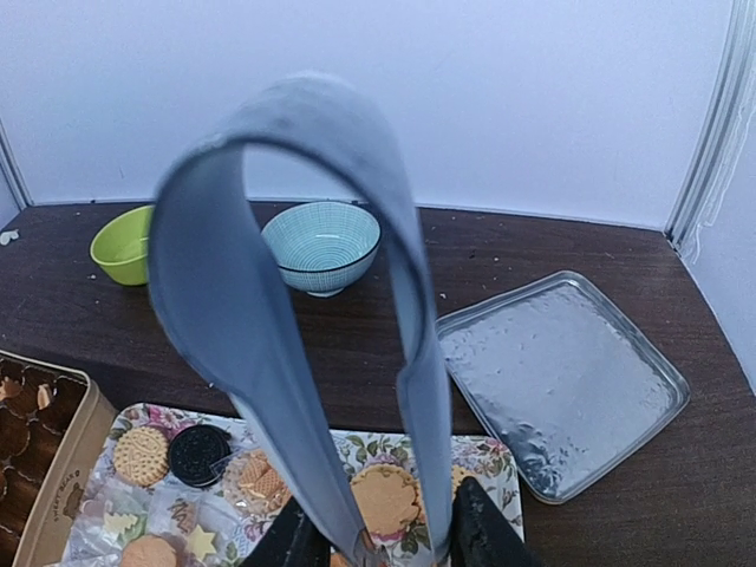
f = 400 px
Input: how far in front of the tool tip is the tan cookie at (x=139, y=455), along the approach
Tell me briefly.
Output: About 10.1 cm along the axis.
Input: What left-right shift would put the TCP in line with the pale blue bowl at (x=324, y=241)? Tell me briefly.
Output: Best guess: 6.3 cm to the left.
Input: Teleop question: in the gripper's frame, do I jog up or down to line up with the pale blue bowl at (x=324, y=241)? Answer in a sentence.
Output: It's down in the gripper's frame.
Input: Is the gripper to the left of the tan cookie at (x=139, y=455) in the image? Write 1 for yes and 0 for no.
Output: 0
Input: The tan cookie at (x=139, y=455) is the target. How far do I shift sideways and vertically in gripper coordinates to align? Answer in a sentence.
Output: It's 17.8 cm to the left and 12.2 cm down in the gripper's frame.
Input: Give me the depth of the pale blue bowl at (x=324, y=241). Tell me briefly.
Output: About 40.3 cm from the camera.
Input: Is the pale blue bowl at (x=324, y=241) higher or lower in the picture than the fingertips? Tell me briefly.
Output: The pale blue bowl at (x=324, y=241) is higher in the picture.
